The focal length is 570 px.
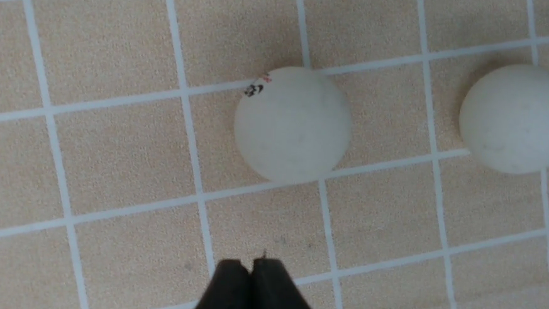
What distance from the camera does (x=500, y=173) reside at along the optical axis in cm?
23.8

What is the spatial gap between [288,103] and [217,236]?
62 millimetres

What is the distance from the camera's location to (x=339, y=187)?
0.221 metres

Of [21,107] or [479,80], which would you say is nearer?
[21,107]

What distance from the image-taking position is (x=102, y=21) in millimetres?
193

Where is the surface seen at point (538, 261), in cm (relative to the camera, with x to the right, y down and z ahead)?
(11.0, 4.5, 24.6)

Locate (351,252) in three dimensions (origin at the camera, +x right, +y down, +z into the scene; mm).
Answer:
(30, 38, 224)

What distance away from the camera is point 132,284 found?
203 millimetres

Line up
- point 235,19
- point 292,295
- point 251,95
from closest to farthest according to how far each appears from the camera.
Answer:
point 292,295 < point 251,95 < point 235,19

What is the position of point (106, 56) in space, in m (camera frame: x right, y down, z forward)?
(-0.058, -0.034, 0.195)

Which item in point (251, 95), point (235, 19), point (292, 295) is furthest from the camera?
point (235, 19)

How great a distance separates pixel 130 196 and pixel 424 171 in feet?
0.376

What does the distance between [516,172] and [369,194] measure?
52 mm

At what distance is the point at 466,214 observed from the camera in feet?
0.772

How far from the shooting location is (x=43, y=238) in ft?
0.636

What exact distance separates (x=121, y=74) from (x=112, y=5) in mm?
24

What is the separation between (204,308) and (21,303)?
13.0cm

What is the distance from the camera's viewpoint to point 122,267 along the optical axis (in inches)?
7.94

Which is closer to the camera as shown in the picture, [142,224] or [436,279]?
[142,224]

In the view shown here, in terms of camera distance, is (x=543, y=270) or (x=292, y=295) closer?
(x=292, y=295)

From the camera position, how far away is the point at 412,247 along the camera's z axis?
230 millimetres

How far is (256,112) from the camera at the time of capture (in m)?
0.181

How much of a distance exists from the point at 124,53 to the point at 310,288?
112mm
